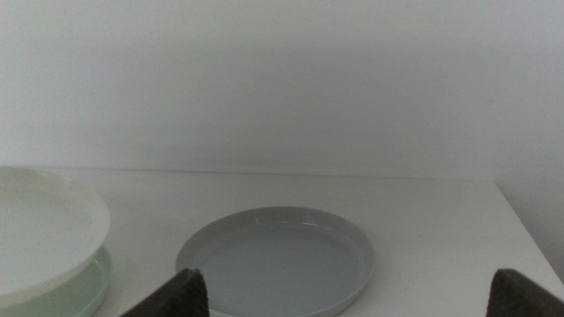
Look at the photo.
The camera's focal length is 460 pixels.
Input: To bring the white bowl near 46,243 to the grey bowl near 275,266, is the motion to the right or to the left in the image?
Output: right
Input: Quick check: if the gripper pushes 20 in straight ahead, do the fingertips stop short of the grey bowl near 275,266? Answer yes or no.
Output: no
